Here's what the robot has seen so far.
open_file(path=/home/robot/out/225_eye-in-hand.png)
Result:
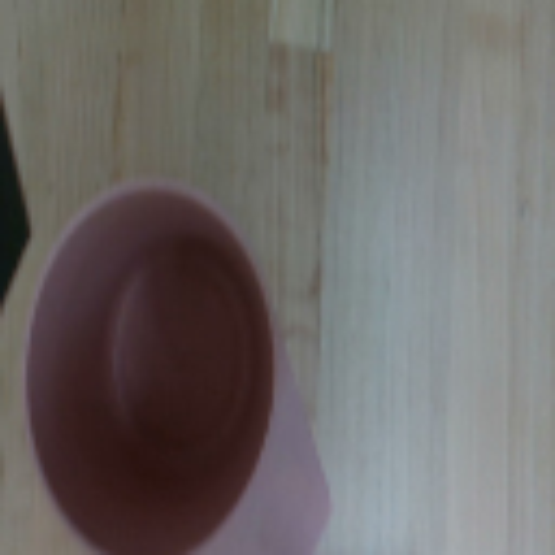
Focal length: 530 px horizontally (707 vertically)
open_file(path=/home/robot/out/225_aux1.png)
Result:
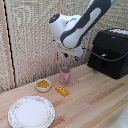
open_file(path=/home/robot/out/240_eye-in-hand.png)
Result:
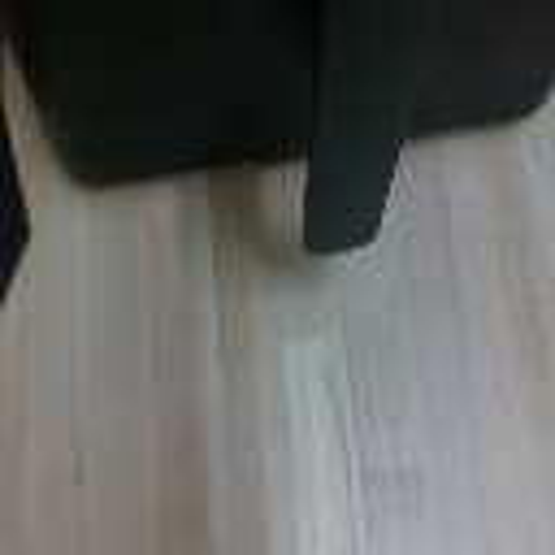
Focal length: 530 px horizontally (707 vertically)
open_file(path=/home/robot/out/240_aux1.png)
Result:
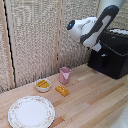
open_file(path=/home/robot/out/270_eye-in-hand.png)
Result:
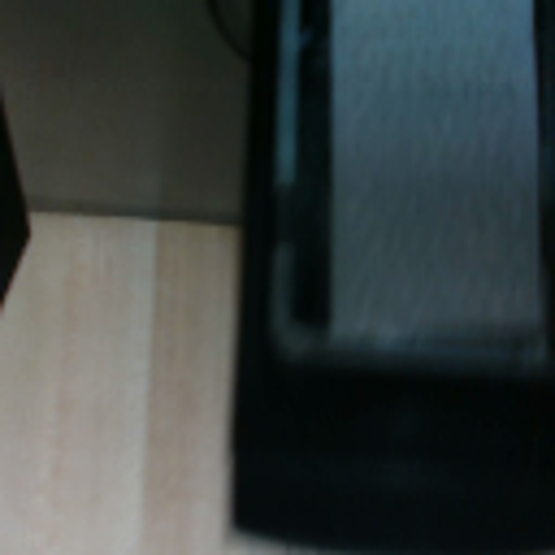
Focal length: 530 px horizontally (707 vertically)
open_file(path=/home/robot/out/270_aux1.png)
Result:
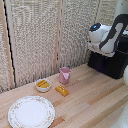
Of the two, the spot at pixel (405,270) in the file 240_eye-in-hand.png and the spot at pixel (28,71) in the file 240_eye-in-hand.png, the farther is the spot at pixel (405,270) in the file 240_eye-in-hand.png.
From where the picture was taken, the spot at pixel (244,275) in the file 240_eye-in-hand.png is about 28 centimeters away.
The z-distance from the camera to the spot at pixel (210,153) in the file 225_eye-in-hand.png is 26 centimeters.
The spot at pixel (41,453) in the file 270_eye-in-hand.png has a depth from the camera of 21 centimeters.
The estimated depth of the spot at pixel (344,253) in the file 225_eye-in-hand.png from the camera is 26 centimeters.
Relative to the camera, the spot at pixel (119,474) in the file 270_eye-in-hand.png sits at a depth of 21 centimeters.
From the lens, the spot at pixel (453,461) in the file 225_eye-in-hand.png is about 26 centimeters away.
